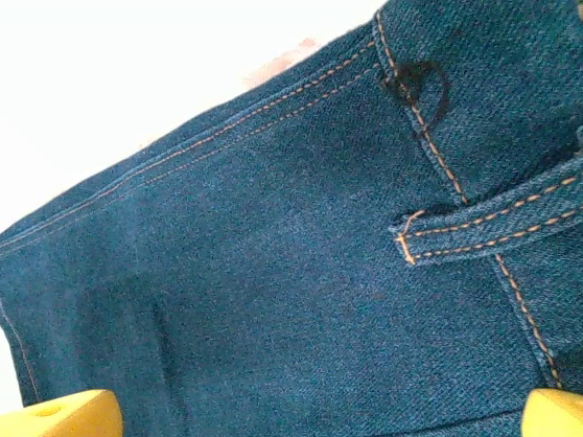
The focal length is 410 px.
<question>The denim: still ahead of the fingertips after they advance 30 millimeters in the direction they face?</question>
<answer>yes</answer>
